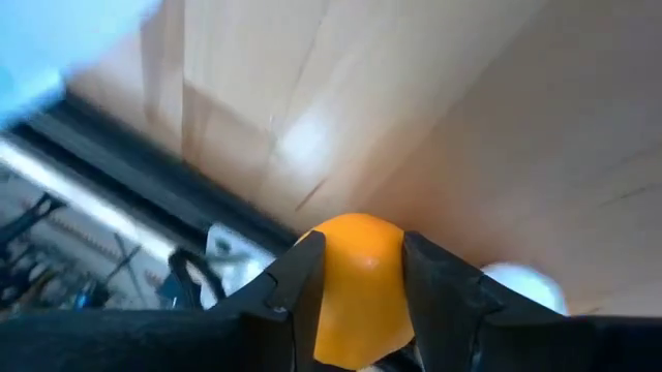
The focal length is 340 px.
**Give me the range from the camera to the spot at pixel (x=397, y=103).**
I'd say 11.9 cm.

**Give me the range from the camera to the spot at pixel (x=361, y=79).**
The camera is 11.8 cm from the spot at pixel (x=361, y=79).

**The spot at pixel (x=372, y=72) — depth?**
I'd estimate 11.4 cm.

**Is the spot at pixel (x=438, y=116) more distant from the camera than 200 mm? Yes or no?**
No

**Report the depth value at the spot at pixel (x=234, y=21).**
Its depth is about 12.2 cm.

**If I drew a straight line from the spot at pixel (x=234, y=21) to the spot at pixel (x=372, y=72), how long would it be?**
Estimated: 5.5 cm.

